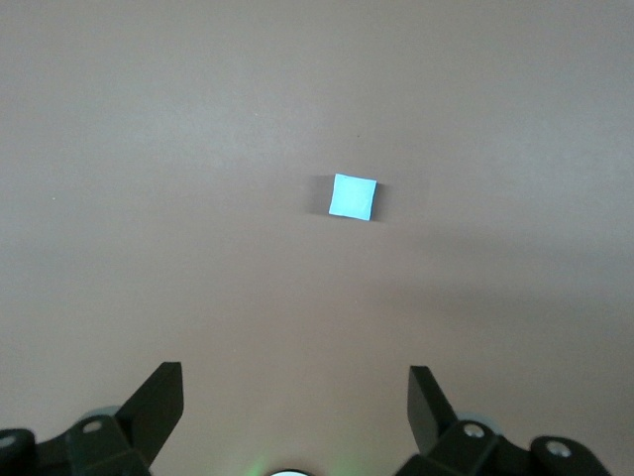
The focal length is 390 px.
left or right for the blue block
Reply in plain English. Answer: That's right.
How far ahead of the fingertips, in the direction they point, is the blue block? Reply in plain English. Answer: 41.1 cm from the fingertips.
